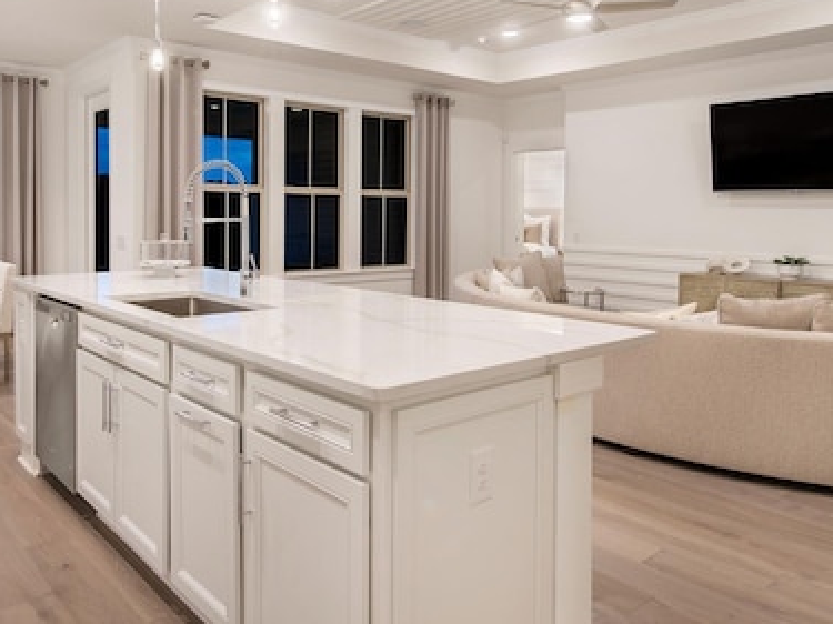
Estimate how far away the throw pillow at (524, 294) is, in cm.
450.4
